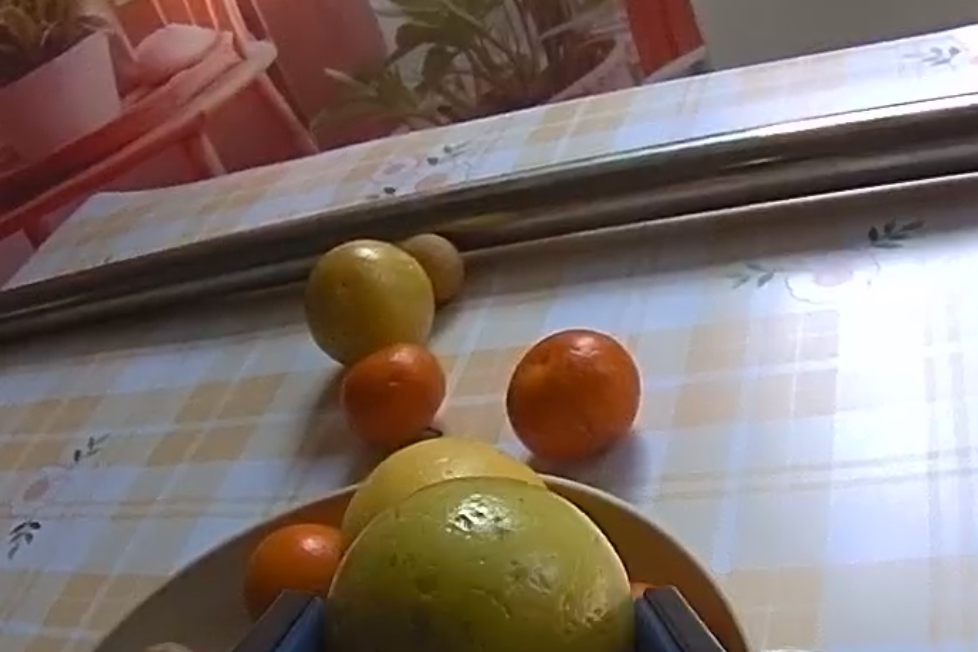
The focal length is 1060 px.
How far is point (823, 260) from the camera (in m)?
0.342
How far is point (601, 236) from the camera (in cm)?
40.6
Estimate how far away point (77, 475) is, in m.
0.412
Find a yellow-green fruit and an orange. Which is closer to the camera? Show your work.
Yellow-green fruit: pixel (476, 611), depth ≈ 12.5 cm
Orange: pixel (571, 399), depth ≈ 29.4 cm
Compare the depths: 12.5 < 29.4
Closer: yellow-green fruit
